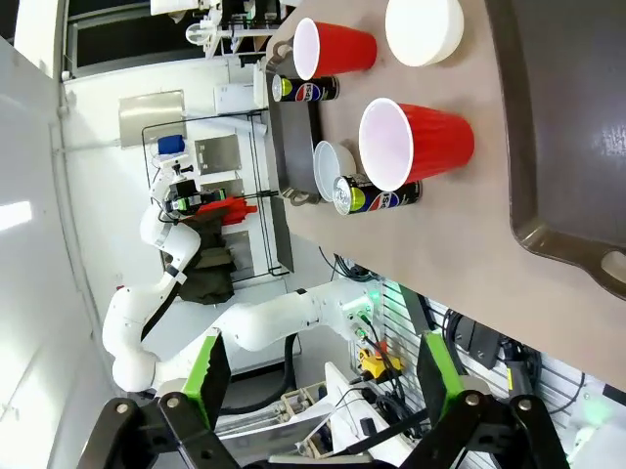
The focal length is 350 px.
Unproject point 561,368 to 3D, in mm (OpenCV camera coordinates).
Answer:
(380, 195, 426)

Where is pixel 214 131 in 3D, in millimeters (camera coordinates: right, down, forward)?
(-1192, -1328, 4006)

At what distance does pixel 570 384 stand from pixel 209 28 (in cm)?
328.2

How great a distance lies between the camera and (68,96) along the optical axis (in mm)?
3266

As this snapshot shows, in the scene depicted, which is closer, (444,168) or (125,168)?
(444,168)

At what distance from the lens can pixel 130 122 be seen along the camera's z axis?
11.868 feet

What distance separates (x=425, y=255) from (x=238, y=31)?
266.3 centimetres

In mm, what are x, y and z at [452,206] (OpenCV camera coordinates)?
(176, -45, 427)

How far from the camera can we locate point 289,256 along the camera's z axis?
421.9cm

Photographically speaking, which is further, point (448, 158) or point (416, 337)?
point (416, 337)

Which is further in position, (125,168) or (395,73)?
(125,168)

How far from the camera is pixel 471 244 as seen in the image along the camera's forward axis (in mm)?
407

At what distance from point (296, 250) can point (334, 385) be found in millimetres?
2772

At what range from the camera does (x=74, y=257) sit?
346.2cm

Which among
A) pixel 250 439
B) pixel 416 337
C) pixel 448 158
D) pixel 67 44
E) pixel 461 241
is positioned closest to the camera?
pixel 448 158

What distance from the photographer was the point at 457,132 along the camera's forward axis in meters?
0.353

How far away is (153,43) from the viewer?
3.486 m

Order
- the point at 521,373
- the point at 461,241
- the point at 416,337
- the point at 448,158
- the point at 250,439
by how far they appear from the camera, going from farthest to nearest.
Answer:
the point at 250,439, the point at 416,337, the point at 521,373, the point at 461,241, the point at 448,158

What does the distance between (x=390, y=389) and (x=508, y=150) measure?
77.7cm

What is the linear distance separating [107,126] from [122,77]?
0.616 metres

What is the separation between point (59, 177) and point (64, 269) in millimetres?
1031

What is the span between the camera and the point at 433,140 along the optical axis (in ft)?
1.090

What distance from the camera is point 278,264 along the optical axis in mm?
4588
